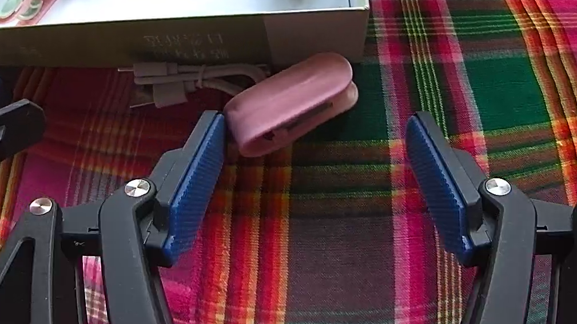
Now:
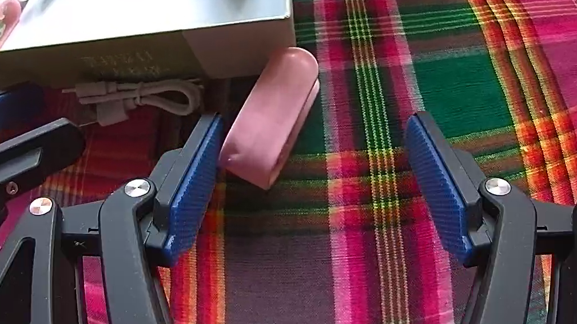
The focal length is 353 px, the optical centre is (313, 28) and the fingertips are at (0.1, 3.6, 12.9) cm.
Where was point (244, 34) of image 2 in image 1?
[322, 21]
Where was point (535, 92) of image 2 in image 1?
[568, 93]
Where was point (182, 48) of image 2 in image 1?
[257, 31]
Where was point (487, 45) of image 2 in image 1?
[527, 49]
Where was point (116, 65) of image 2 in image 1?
[180, 46]
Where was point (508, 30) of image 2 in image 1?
[545, 37]
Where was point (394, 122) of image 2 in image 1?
[449, 113]
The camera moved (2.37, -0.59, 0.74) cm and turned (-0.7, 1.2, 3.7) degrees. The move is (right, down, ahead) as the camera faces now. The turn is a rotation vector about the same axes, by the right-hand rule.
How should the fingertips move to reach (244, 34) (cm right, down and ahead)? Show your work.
In image 1: (322, 21)
Lens distortion: small
With the camera's turn undone = (322, 21) rotated by (0.7, -1.2, -3.7) degrees = (314, 16)
Parallax in x = 314 - 244 = 70 px
Pixels from centre = 314 - 313 = 1 px
Depth = (focal length × move right - pixels from centre × move ahead) / parallax = (353 × 2.37 - 1 × 0.74) / 70 = (836.61 - 0.74) / 70 = 835.87 / 70 = 11.9 cm
Right of the camera = (x - centre x) × depth / focal length = (244 - 313) × 11.9 / 353 = -2.3 cm
Down from the camera = (y - centre y) × depth / focal length = (34 - 28) × 11.9 / 353 = 0.2 cm
From the fingertips = (right, down, depth) - fingertips = (-2.3, 0.2, 11.9) - (0.1, 3.6, 12.9) = (-2.4, -3.4, -1.0) cm
Between the fingers? no
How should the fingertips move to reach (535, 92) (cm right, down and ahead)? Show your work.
In image 1: (568, 93)
Lens distortion: too large to triangulate
Depth ≈ 12.7 cm
Right of the camera ≈ 9.5 cm
Down from the camera ≈ 2.7 cm
From the fingertips = (right, down, depth) - fingertips = (9.5, 2.7, 12.7) - (0.1, 3.6, 12.9) = (9.4, -0.9, -0.2) cm
Between the fingers? no
